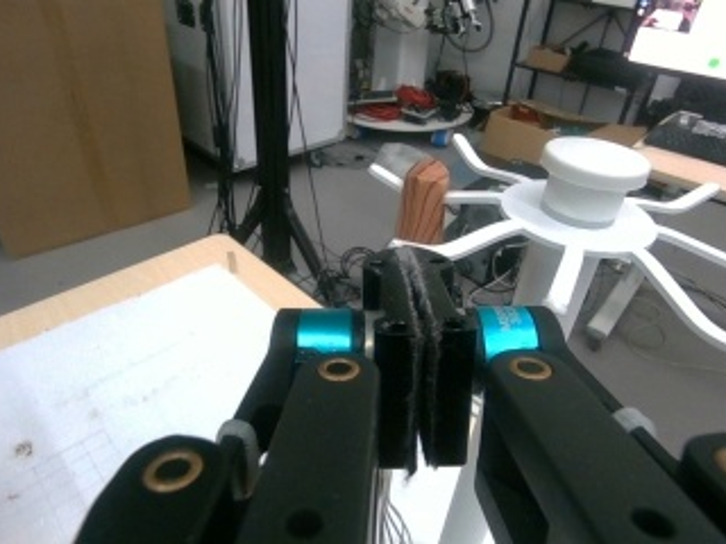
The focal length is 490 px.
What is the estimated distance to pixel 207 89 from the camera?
7.232 ft

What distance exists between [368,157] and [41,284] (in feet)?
5.707

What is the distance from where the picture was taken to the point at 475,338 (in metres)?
0.081

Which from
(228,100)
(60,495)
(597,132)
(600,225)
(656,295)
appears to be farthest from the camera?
(597,132)

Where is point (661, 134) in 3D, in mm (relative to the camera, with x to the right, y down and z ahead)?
(854, -394, 1421)

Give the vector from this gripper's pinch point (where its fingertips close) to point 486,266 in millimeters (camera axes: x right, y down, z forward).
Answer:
(449, -27, 1721)

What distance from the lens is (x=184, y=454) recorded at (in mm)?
55

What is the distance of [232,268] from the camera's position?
32.32 inches

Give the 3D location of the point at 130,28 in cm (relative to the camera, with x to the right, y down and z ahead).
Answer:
(-82.7, -86.7, 171.9)

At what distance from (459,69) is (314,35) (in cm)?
143.9

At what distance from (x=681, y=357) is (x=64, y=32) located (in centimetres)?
228.6

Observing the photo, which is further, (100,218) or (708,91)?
(100,218)

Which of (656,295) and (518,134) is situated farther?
(518,134)

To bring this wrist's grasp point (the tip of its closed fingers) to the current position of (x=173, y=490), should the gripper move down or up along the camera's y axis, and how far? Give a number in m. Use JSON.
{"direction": "down", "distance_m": 0.017}

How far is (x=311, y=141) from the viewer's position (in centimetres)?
262.7

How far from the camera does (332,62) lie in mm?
2469

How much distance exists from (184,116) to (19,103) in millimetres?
881

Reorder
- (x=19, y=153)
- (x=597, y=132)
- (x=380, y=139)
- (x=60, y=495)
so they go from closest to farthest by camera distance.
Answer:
(x=60, y=495), (x=19, y=153), (x=597, y=132), (x=380, y=139)

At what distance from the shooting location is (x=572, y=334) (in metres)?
1.679

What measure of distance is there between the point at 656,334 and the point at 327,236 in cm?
128.0

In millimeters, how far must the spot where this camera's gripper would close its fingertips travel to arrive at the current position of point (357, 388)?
49

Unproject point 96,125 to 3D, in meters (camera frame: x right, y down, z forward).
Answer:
(-0.992, -0.545, 1.802)

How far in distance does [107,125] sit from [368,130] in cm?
163.5

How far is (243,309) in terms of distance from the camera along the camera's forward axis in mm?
717

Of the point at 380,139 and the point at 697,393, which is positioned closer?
the point at 697,393

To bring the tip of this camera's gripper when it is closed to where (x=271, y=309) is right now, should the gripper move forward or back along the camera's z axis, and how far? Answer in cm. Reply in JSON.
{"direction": "forward", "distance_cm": 60.8}

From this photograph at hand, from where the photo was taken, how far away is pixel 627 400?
146.2 centimetres
